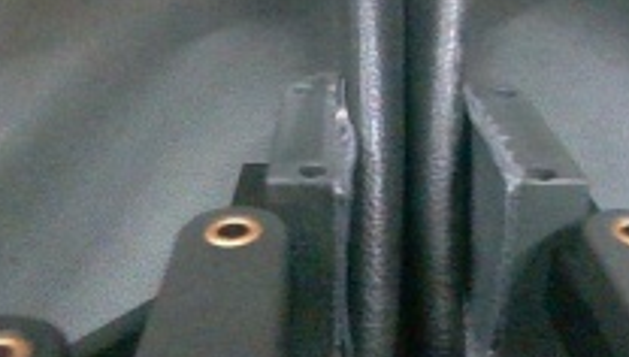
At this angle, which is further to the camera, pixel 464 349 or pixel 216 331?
pixel 464 349

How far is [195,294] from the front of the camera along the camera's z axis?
0.07m

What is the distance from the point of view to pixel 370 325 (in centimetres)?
8.6

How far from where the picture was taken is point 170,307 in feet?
0.21

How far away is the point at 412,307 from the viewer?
0.09 meters

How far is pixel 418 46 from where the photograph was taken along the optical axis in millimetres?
97

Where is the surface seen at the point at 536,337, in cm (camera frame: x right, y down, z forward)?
(2.8, 2.0, 8.3)

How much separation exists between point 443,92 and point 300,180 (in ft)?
0.09

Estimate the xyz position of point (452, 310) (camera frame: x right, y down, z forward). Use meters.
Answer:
(0.018, 0.017, 0.089)

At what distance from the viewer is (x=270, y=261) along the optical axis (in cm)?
6.9

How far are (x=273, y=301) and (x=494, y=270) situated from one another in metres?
0.03

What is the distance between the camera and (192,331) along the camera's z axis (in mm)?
61

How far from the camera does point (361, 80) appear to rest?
0.09 metres

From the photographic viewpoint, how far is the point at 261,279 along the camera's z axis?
0.219 feet

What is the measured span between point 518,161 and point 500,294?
1.6cm

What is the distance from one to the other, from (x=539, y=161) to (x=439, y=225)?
18mm

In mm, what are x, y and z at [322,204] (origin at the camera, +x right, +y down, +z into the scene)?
(1, 3, 78)

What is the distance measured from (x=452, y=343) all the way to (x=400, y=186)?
0.02 m

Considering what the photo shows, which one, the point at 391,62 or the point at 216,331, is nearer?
the point at 216,331
